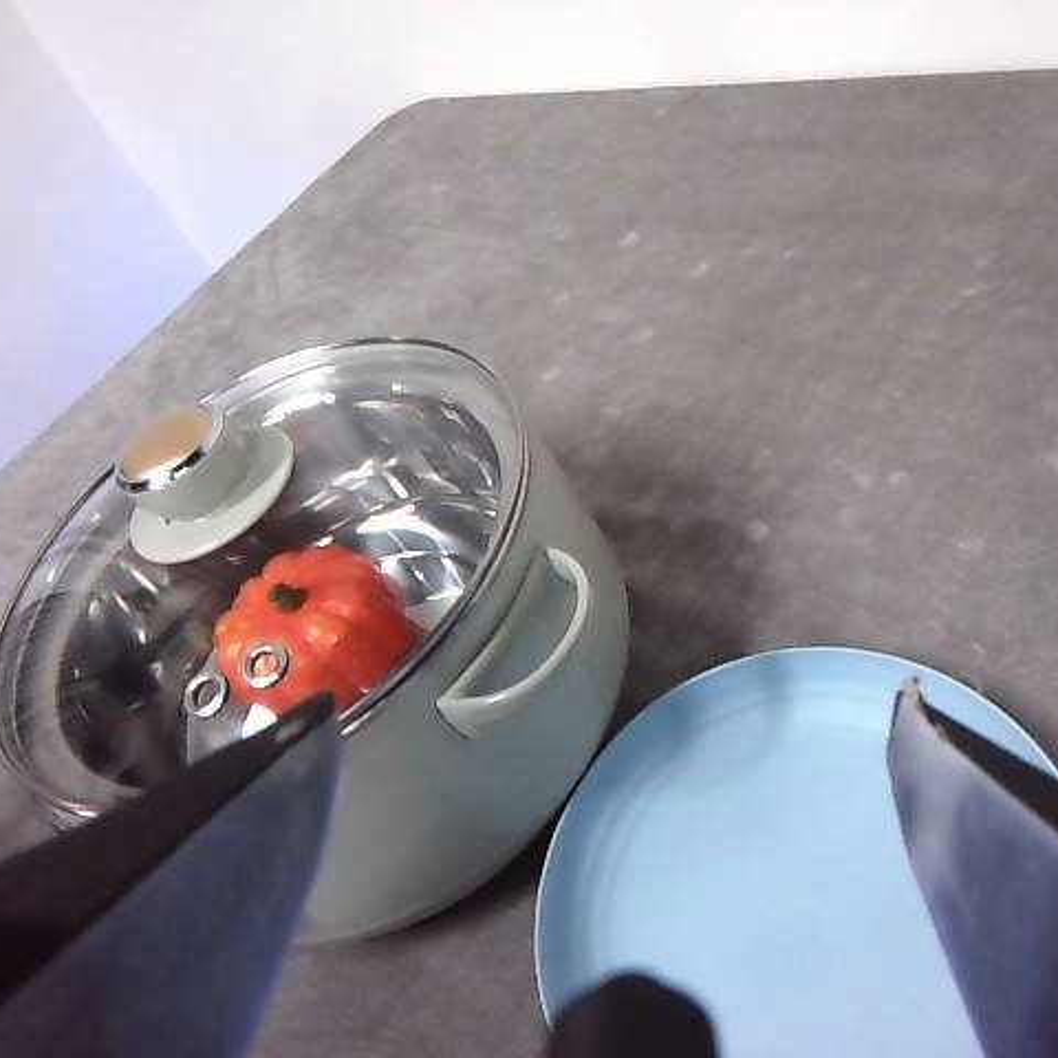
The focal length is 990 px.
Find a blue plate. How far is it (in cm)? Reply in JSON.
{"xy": [728, 860], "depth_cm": 39.2}
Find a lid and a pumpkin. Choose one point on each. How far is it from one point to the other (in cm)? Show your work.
Lid: at (375, 446), depth ≈ 49.0 cm
Pumpkin: at (314, 627), depth ≈ 41.1 cm
Difference in the image plane ≈ 8.1 cm
Depth difference = 49.0 - 41.1 = 7.9 cm
Distance = √(difference in the image plane² + depth difference²) = √(8.1² + 7.9²) = 11.3 cm
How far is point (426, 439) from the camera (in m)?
0.480
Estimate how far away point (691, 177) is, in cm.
74.9
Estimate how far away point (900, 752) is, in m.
0.126
